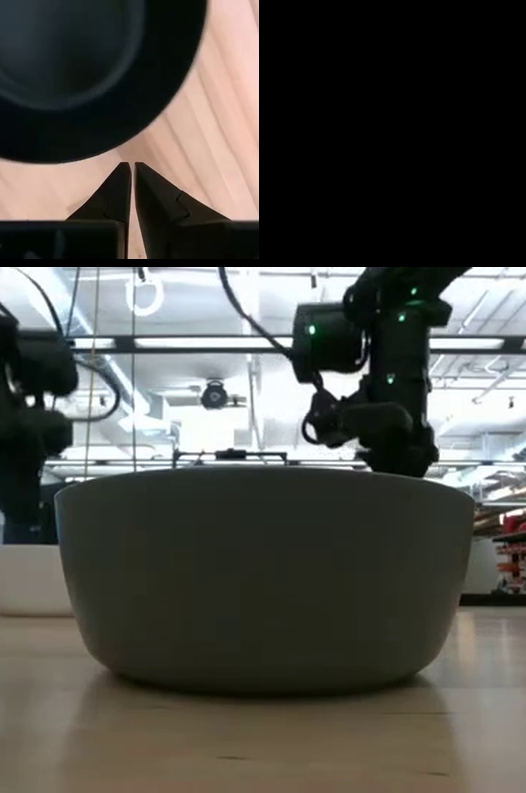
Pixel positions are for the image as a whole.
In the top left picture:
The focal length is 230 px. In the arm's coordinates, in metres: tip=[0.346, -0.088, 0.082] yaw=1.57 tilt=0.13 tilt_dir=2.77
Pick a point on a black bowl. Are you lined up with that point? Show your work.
Black bowl: at (50, 72)
Where the gripper would land: (121, 127)
Gap right in the picture ≈ -0.053 m
Gap up in the picture ≈ 0.045 m
Picture right, in the arm's axes = (cos(yaw), sin(yaw)) = (cos(1.57), sin(1.57)) = (0.001, 1.000)
Picture up, in the arm's axes = (-sin(yaw), cos(yaw)) = (-1.000, 0.001)
Move = gap right × picture right + gap up × picture up = -0.053 × (0.001, 1.000) + 0.045 × (-1.000, 0.001) = (-0.045, -0.053) m
New position = tip + move = (0.346, -0.088) + (-0.045, -0.053) = (0.301, -0.141) m
Distance to move = √((-0.045)² + (-0.053)²) = 0.070 m
Lined up (within 0.02 m)? 0.070 ≥ 0.02, so no
